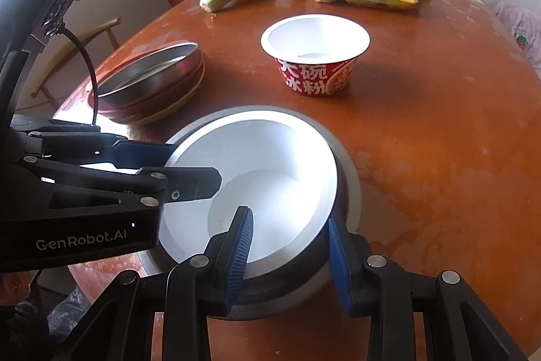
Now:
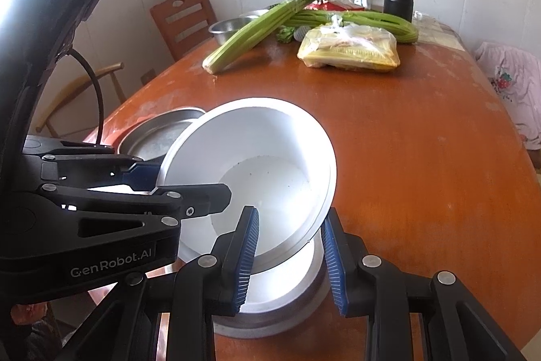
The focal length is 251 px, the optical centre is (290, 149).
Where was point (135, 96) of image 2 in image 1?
[128, 42]
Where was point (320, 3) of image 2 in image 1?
out of view
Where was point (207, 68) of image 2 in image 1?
[205, 5]
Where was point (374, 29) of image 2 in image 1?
out of view
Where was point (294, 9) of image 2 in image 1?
out of view
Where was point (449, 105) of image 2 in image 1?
[472, 47]
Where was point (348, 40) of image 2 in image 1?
out of view
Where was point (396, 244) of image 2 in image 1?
[428, 191]
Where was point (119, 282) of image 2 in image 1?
on the gripper
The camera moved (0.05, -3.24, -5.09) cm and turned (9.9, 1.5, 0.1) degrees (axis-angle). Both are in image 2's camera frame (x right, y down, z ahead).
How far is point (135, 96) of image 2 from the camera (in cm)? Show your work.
Match in image 1: (128, 42)
Lens distortion: too large to triangulate
Depth ≈ 50.2 cm
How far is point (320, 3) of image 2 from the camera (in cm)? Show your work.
Match in image 1: out of view, so can't triangulate
Depth ≈ 65.7 cm
